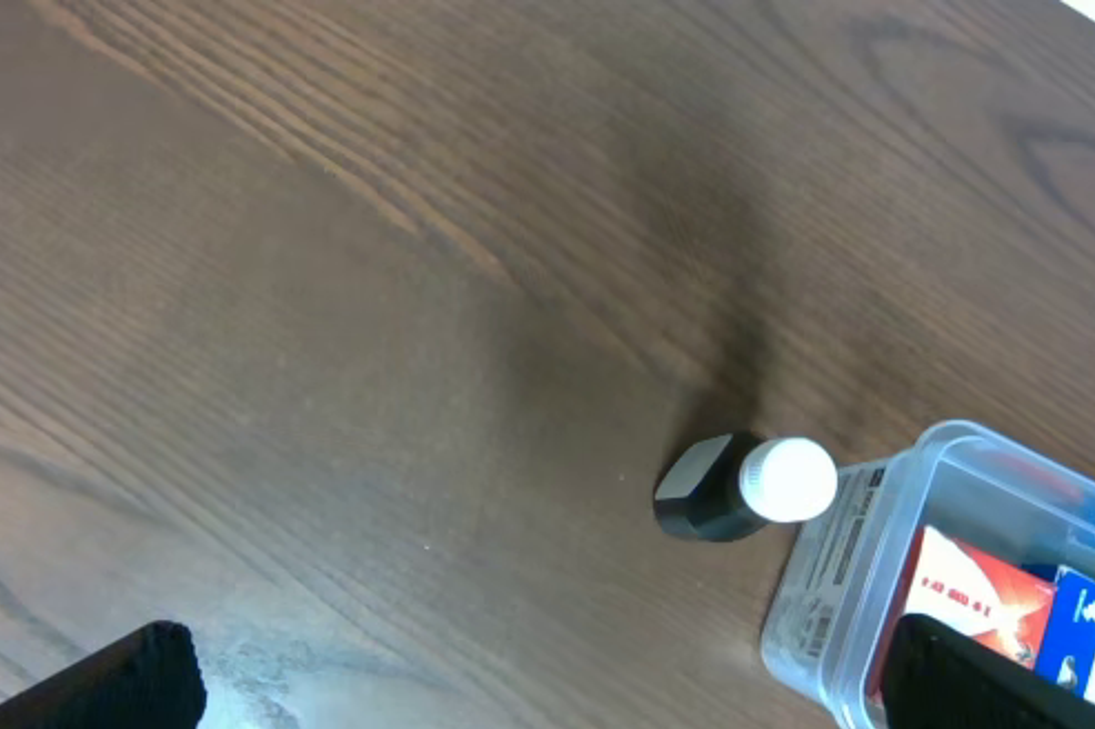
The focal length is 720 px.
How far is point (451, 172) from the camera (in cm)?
38.0
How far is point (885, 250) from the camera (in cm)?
40.5
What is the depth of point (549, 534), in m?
0.355
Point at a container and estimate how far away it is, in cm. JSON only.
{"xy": [971, 485], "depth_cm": 31.9}
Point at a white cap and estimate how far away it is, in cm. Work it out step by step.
Pixel: (789, 467)
Edge pixels: (738, 480), (836, 480)
Span in pixels = 836 - 738 = 98 px
Actual span: about 3.4 cm
Distance from the camera = focal length * actual span / span in pixels = 720 * 3.4 / 98 = 25.0 cm
